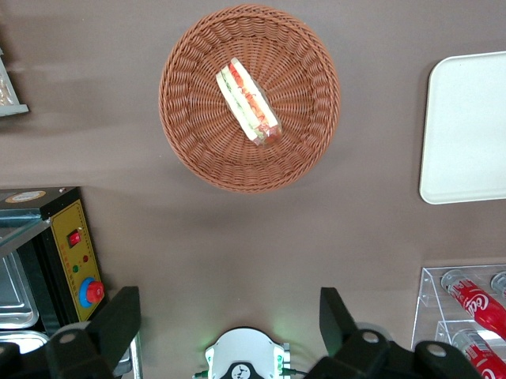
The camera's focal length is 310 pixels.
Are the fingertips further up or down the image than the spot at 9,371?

Up

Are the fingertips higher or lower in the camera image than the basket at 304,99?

Lower

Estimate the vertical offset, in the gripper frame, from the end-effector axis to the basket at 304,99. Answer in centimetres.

up by 15.2

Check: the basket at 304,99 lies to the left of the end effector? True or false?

False

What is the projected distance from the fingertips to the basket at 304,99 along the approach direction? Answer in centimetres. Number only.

39.3

